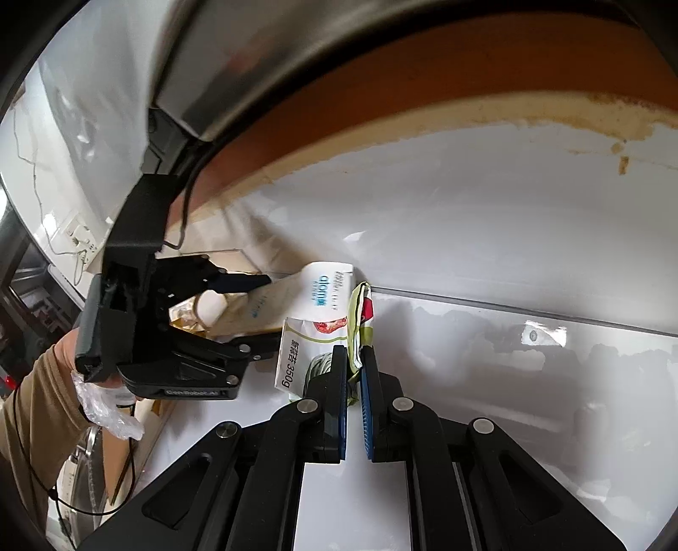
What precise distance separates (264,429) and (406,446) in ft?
0.141

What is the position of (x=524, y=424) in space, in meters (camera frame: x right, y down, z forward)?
(0.081, 0.062, 0.086)

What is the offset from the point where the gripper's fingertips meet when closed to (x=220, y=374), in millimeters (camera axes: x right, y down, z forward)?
(-85, 23, 29)

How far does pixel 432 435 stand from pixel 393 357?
0.289 ft

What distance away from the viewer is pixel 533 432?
81 mm

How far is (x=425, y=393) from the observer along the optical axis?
0.404ft

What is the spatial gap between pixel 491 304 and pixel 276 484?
0.458 feet

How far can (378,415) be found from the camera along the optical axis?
77mm

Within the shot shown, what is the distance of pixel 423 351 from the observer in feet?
0.464

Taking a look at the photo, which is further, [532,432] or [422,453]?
[532,432]

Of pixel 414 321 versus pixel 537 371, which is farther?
pixel 414 321

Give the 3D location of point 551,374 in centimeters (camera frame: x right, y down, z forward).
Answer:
(9.8, 4.1, 9.0)

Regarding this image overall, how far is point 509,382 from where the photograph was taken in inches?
4.03

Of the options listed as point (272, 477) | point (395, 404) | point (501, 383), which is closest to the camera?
point (272, 477)

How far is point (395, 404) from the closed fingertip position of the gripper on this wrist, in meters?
0.053

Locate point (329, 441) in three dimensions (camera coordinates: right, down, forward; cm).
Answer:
(-0.4, 4.6, 6.9)

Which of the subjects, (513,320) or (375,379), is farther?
(513,320)

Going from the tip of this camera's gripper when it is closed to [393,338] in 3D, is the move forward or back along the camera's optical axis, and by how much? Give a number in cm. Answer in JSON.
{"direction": "forward", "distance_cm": 3.1}

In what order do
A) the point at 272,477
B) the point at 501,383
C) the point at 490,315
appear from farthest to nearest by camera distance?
the point at 490,315 > the point at 501,383 > the point at 272,477

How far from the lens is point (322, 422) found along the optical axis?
77 mm

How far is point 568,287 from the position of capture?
109 mm

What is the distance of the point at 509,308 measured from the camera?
0.424 feet

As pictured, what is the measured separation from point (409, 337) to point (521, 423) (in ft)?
0.274

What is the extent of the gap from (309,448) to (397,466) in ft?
0.214

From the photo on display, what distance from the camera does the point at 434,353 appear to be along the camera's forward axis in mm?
136

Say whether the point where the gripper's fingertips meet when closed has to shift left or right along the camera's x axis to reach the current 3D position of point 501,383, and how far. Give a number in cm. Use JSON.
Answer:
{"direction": "right", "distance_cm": 7.5}

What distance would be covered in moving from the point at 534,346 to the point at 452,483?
9.5 cm
